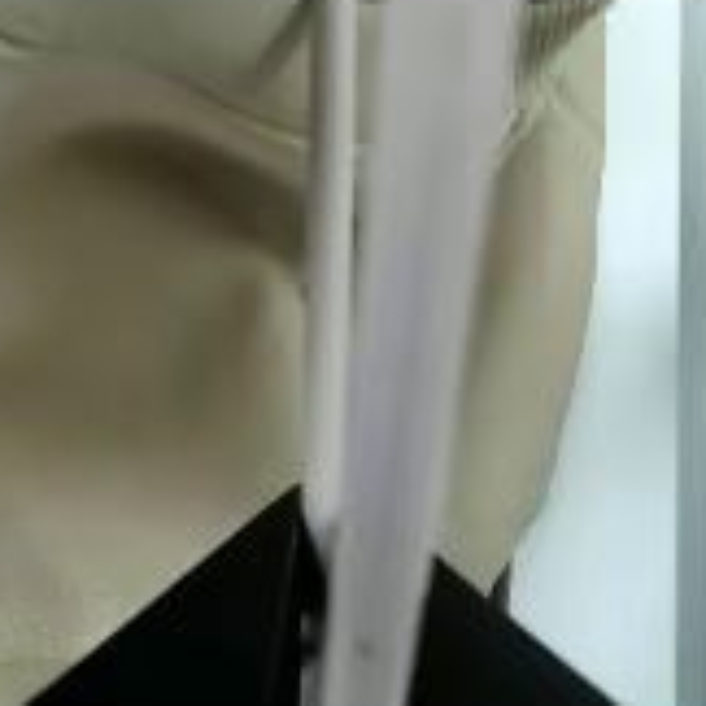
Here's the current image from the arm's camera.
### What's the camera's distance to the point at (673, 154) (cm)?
It's 36.9 cm away.

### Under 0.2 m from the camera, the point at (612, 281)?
no

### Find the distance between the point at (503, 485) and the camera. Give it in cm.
Depth: 30.5 cm.

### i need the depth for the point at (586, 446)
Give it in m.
Maybe 0.353 m.

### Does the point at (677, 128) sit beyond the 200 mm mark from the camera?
yes

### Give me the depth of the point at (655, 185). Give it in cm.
The camera is 36.6 cm from the point at (655, 185).

